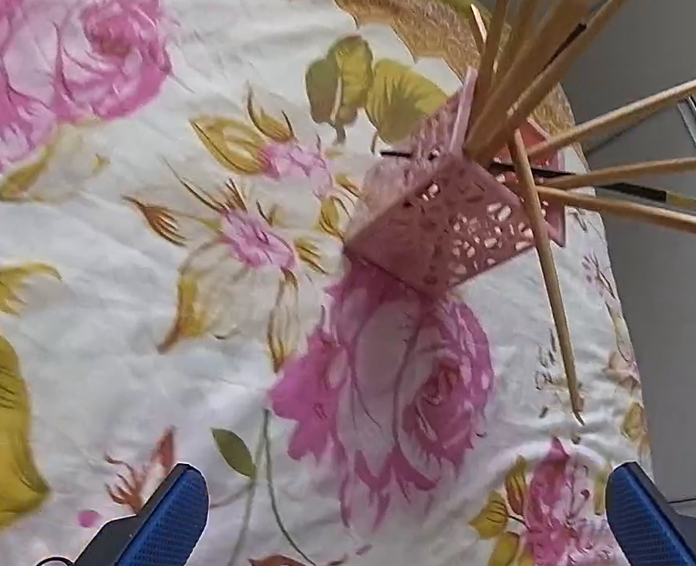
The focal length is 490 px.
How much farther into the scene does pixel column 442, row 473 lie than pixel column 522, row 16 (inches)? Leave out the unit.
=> 2.4
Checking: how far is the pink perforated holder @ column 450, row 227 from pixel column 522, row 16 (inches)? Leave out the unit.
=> 4.4
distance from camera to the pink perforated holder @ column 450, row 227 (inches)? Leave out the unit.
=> 9.5
